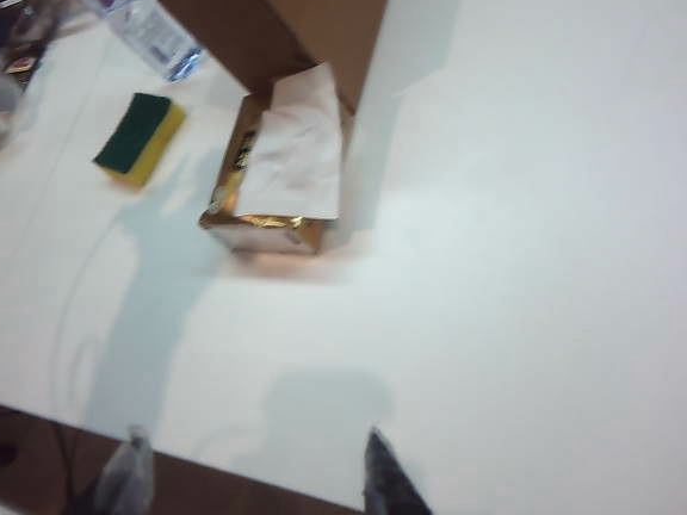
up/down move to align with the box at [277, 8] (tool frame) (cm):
0.9 up
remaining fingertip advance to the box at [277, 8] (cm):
36.5
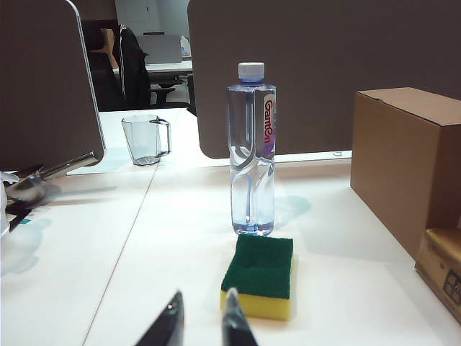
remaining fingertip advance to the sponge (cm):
20.7
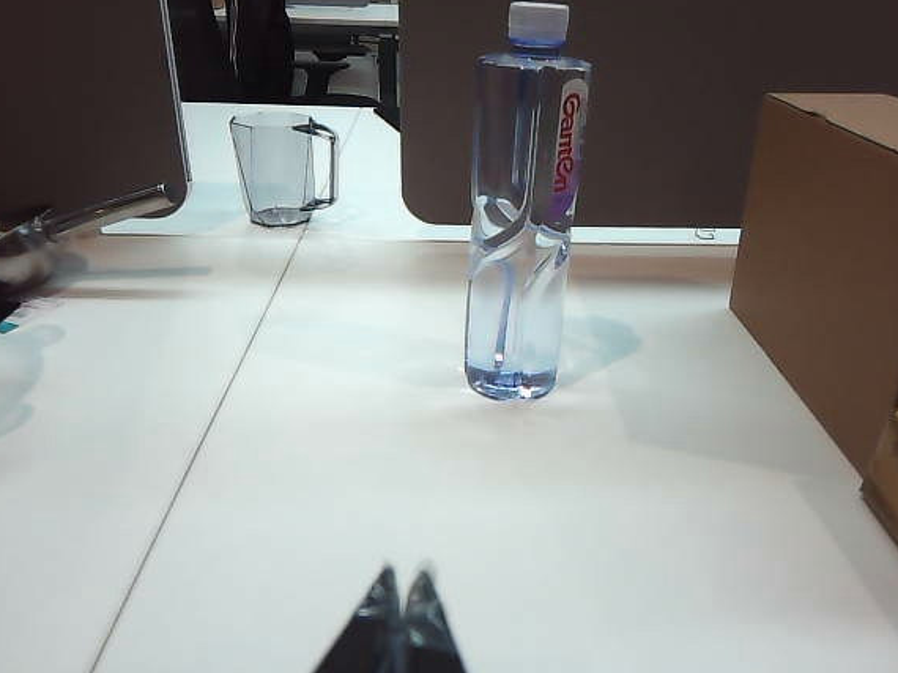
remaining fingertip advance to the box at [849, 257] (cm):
31.0
